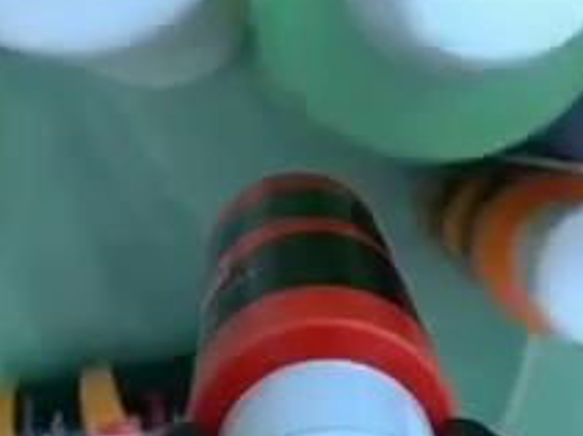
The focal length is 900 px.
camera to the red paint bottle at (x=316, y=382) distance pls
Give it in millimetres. 98 millimetres.
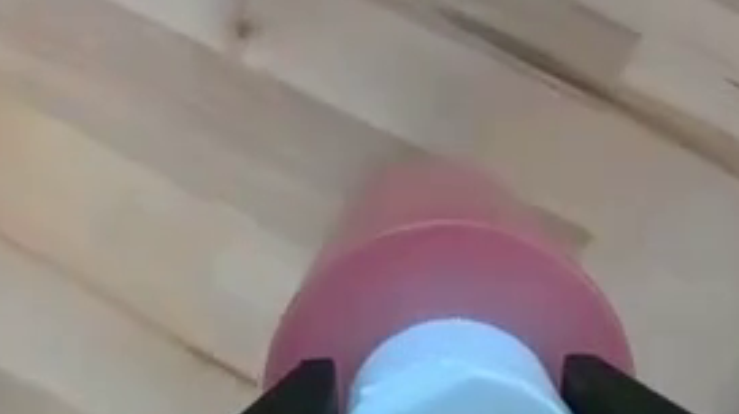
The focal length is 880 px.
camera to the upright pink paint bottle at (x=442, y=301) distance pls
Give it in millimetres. 110 millimetres.
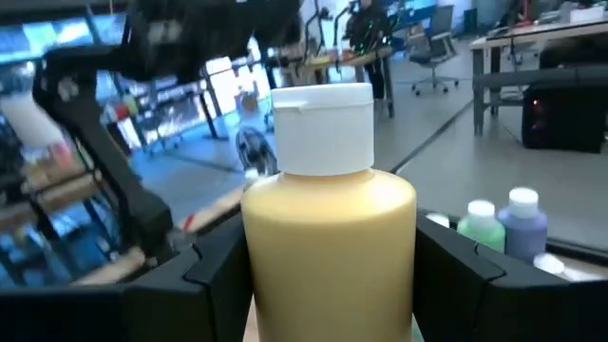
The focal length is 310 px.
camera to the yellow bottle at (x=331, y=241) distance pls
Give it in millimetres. 68 millimetres.
